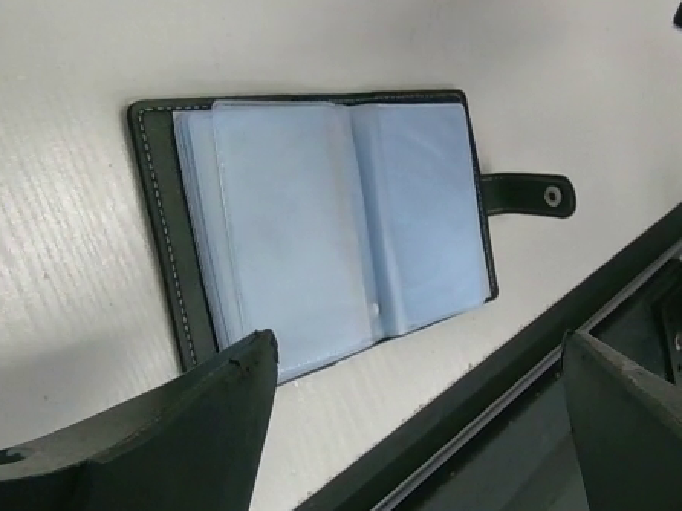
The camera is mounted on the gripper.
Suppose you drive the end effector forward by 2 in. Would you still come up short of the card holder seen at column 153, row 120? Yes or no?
yes
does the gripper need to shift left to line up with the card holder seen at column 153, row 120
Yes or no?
yes
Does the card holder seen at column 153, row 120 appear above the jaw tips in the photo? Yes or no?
yes
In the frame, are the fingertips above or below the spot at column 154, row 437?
above
